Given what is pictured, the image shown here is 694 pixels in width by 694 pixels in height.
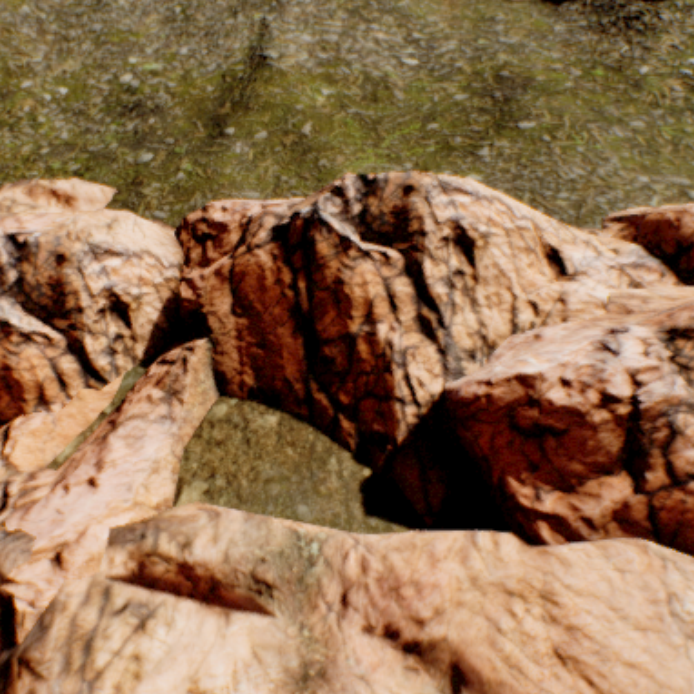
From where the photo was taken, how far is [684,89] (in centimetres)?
4256

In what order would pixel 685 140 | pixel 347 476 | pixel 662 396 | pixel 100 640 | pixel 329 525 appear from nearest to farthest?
pixel 100 640 < pixel 662 396 < pixel 329 525 < pixel 347 476 < pixel 685 140

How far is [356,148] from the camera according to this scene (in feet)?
133

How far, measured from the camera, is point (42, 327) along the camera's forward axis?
24.9 meters

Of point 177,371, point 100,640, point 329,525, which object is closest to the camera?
point 100,640

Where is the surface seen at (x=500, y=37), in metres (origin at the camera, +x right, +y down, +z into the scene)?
(13.13, -27.09, 52.19)

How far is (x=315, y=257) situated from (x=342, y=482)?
9.50 meters

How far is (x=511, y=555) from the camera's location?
18.7 m

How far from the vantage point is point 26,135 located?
4426cm

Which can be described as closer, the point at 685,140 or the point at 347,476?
the point at 347,476

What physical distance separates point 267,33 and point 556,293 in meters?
40.7

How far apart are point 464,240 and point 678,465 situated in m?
11.6

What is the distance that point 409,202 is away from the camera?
84.5ft

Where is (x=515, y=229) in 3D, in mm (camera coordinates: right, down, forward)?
(7163, -5122, 26276)

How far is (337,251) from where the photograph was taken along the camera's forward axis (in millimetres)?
24725

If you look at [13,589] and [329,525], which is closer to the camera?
[13,589]

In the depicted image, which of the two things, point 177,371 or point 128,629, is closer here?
point 128,629

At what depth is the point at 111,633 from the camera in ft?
53.5

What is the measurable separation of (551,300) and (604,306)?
6.97ft

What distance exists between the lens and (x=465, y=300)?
24.9 m

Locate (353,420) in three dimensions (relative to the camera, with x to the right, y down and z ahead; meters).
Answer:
(0.15, 2.89, 23.21)

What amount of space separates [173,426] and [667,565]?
683 inches

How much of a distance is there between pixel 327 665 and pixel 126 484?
30.6 ft
